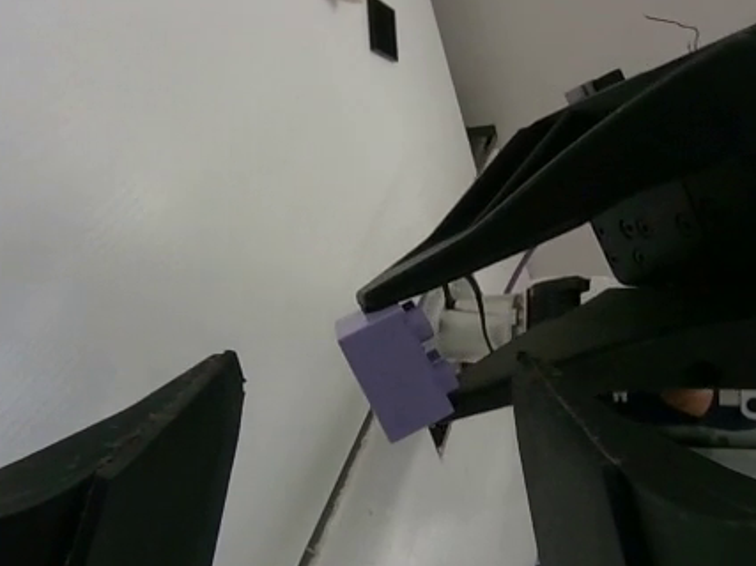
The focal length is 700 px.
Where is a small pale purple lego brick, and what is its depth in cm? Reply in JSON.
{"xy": [404, 375], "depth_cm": 18.1}
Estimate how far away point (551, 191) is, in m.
0.163
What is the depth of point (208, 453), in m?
0.126
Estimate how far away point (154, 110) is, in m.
0.359
